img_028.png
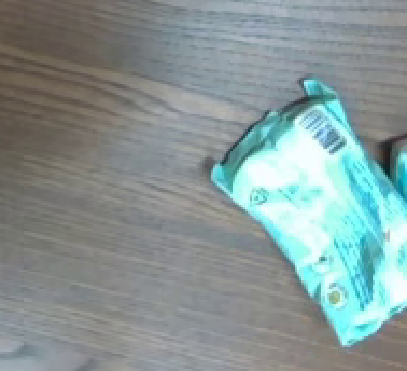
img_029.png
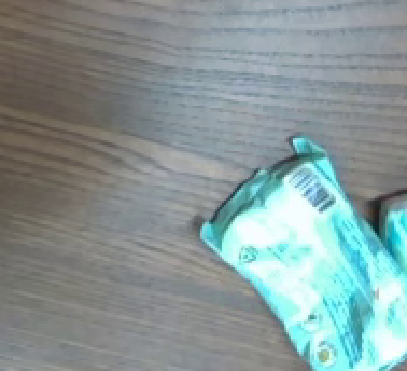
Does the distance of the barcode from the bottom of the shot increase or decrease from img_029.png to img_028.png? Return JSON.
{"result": "increase"}

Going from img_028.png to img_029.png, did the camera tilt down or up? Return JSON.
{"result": "up"}

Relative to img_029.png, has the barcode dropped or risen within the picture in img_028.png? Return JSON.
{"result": "risen"}

